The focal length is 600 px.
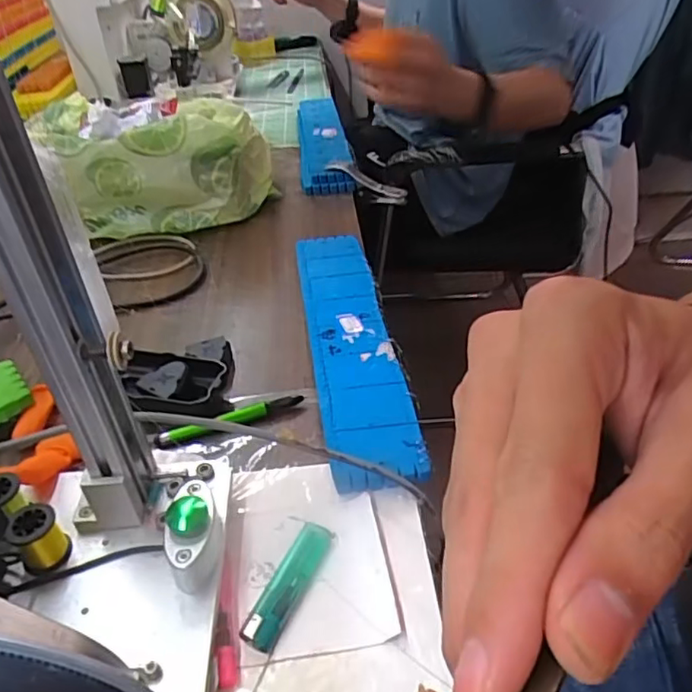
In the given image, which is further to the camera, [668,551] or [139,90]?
[139,90]

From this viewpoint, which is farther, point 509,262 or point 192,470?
point 509,262

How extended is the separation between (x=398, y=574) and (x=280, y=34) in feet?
4.425

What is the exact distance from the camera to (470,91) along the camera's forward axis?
0.749 meters

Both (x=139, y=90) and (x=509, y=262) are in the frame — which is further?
(x=509, y=262)

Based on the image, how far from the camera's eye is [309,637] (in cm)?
32.9

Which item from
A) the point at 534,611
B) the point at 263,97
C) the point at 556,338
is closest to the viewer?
the point at 534,611

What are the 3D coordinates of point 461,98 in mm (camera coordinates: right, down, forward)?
(145, -312, 752)

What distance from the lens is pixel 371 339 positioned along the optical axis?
523 mm

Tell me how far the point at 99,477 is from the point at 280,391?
178mm

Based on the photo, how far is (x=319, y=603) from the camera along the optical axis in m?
0.343

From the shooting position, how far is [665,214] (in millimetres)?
1671

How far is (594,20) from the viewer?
95.0 centimetres

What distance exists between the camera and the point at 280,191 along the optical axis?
789 millimetres

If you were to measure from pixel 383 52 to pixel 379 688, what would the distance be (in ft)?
2.008

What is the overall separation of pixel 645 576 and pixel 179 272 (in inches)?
23.92

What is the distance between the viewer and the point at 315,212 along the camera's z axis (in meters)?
0.804

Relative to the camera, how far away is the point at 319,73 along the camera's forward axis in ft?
4.232

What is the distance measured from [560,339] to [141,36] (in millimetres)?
1185

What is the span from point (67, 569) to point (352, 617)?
16.8 centimetres

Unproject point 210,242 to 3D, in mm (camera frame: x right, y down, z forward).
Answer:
(-158, -120, 692)

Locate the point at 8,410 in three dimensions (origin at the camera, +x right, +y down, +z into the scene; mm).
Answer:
(-258, 49, 455)

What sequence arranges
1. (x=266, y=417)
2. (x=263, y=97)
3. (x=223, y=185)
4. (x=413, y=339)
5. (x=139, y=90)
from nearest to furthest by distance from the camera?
(x=266, y=417) → (x=223, y=185) → (x=139, y=90) → (x=263, y=97) → (x=413, y=339)
